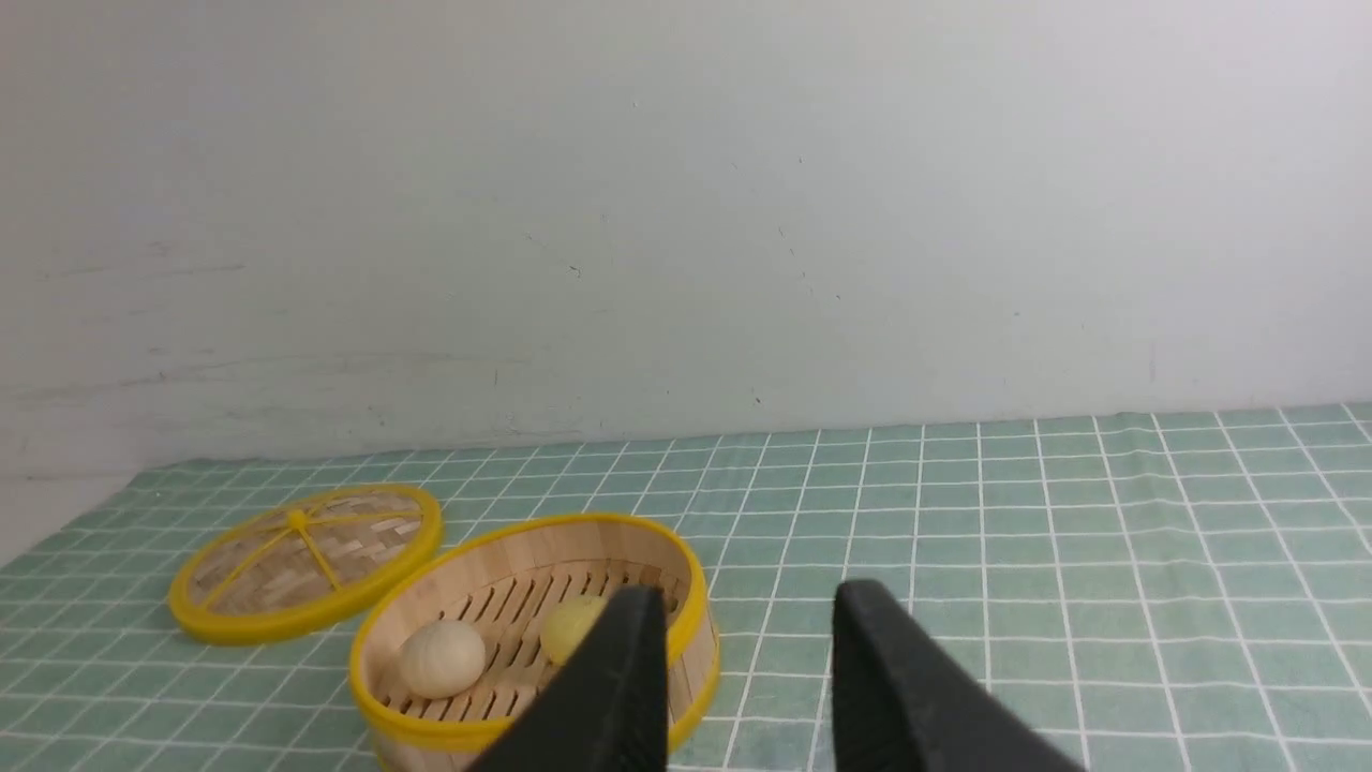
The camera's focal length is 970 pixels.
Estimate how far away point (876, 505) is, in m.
0.79
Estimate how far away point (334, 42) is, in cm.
85.7
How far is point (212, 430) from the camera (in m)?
1.11
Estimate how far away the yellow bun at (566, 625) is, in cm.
65.6
